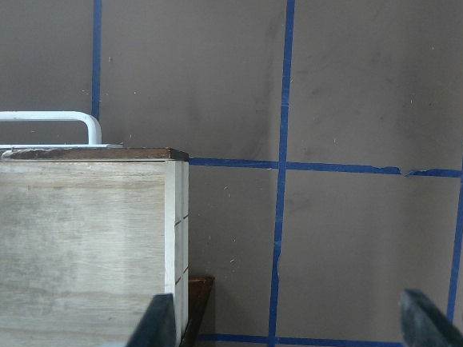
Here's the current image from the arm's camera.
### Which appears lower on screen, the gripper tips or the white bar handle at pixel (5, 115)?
In the photo, the gripper tips appear lower than the white bar handle at pixel (5, 115).

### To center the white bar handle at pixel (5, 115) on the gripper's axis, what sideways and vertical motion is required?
The gripper should go 251 mm left and 86 mm up.

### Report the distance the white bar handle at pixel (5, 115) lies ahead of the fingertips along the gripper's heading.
Roughly 196 mm ahead of the tips.

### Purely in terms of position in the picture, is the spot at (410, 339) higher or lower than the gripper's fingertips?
The spot at (410, 339) is lower in the picture.

